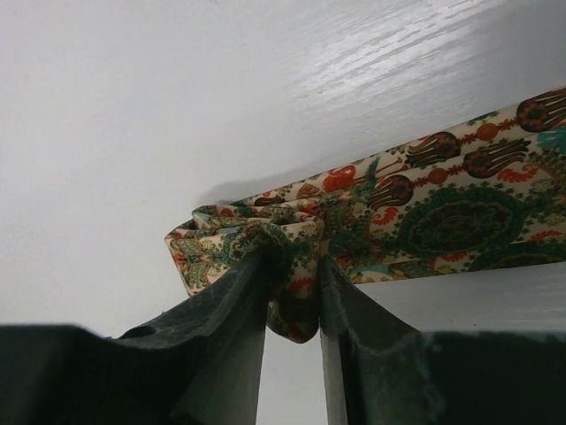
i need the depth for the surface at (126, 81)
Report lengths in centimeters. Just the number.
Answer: 19.4
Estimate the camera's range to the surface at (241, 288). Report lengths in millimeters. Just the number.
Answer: 105
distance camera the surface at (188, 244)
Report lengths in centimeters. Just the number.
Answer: 16.5
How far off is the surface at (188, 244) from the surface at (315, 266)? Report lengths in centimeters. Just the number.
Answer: 6.2
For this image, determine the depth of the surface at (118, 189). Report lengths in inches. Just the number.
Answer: 9.0
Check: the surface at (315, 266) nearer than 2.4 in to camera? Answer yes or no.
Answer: no
